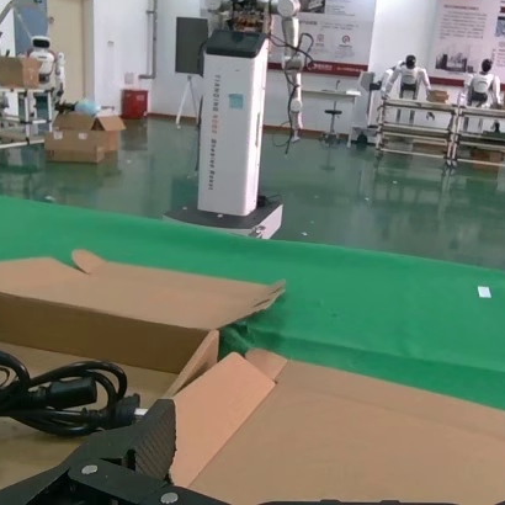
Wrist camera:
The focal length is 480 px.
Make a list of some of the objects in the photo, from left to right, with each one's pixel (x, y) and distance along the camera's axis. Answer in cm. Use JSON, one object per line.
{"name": "brown cardboard carton", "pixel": [74, 137], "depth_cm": 495.1}
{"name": "red box", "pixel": [134, 102], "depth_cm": 699.4}
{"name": "metal rack", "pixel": [392, 137], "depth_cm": 626.5}
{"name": "white humanoid robot", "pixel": [410, 75], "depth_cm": 608.5}
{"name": "white humanoid robot", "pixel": [482, 88], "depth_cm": 590.9}

